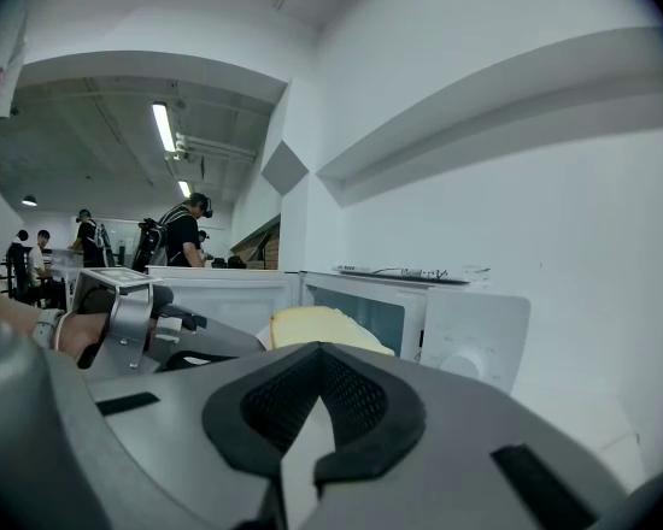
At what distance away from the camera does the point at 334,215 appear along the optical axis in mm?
891

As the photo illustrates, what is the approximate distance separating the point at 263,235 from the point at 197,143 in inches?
75.86

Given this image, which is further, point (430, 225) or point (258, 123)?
point (258, 123)

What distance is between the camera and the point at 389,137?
1.762 ft

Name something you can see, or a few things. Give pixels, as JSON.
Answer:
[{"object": "food", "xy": [320, 328]}]

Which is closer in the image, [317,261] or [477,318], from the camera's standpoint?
[477,318]

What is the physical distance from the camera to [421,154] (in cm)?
53.6

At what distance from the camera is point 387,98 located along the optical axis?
17.59 inches

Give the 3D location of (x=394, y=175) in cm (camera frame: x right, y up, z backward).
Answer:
(24.6, 34.4, -63.8)

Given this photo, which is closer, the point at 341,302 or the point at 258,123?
the point at 341,302

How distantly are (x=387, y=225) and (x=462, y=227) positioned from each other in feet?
0.914

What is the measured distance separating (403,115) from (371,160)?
28.2 centimetres

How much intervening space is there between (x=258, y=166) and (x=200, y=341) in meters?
2.882

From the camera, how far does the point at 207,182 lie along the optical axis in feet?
13.179

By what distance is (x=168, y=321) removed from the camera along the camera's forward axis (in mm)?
123

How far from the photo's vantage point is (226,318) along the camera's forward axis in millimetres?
380

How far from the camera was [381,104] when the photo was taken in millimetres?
469

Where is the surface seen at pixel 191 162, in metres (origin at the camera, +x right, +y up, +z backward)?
(-2.717, 1.976, -2.677)
